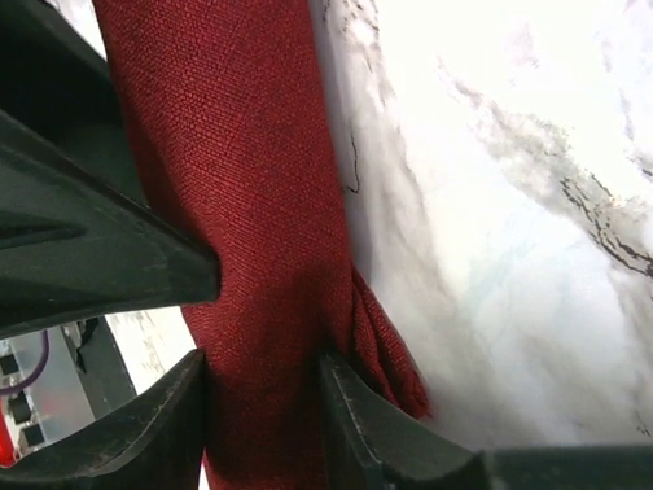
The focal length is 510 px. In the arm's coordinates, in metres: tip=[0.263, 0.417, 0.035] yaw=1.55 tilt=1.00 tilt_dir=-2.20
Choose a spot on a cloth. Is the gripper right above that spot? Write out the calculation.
Cloth: at (213, 64)
Where the gripper would land: (314, 341)
Offset right in the image ≈ 0.003 m
Offset up in the image ≈ 0.078 m
Image right, in the arm's axes = (cos(yaw), sin(yaw)) = (cos(1.55), sin(1.55)) = (0.021, 1.000)
Image up, in the arm's axes = (-sin(yaw), cos(yaw)) = (-1.000, 0.021)
Move = offset right × image right + offset up × image up = 0.003 × (0.021, 1.000) + 0.078 × (-1.000, 0.021) = (-0.078, 0.005) m
Target = tip + move = (0.263, 0.417) + (-0.078, 0.005) = (0.185, 0.422) m
Distance to move = √((-0.078)² + 0.005²) = 0.078 m
Lined up (within 0.02 m)? 0.078 ≥ 0.02, so no
